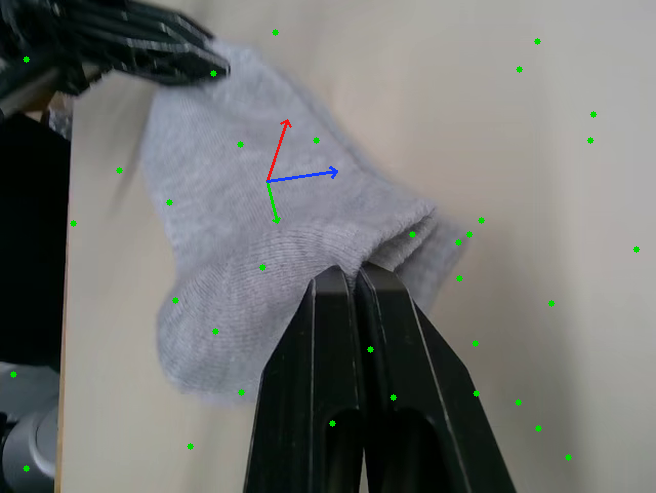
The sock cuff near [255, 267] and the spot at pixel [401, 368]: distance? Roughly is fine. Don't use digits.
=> Six centimetres.
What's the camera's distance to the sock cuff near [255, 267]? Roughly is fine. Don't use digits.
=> Eleven centimetres.
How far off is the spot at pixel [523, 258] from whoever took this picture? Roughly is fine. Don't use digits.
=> Twelve centimetres.
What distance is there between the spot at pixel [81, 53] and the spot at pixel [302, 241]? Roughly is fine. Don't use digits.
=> Seventeen centimetres.
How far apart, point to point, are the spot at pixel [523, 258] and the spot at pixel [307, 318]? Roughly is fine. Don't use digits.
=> Eight centimetres.
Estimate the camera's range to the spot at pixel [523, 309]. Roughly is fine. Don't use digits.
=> Eleven centimetres.
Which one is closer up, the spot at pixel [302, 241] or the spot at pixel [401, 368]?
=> The spot at pixel [401, 368].
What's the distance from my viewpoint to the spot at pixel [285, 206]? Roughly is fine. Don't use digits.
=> Fourteen centimetres.
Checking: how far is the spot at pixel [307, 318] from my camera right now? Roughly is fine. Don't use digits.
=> Seven centimetres.
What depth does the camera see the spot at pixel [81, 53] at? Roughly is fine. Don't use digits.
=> Nineteen centimetres.
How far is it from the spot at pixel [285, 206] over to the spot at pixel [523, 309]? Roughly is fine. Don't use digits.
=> Eight centimetres.
